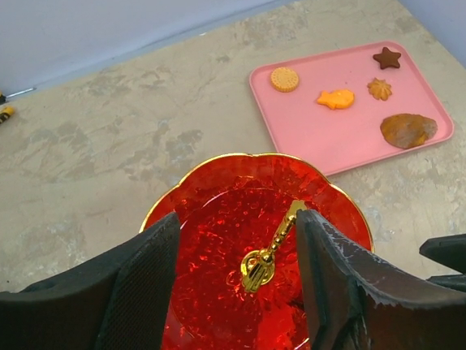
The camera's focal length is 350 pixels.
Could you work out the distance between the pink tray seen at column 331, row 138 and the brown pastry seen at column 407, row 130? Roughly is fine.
13 centimeters
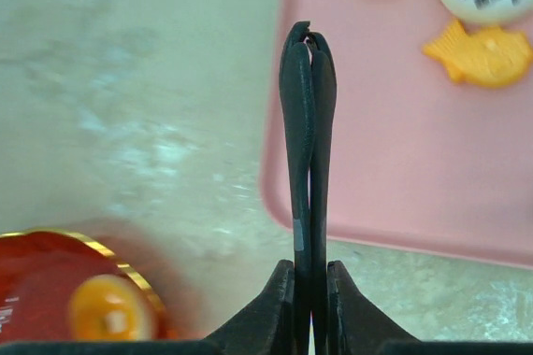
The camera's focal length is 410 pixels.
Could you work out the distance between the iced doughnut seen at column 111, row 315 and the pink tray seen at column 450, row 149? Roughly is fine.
26 centimeters
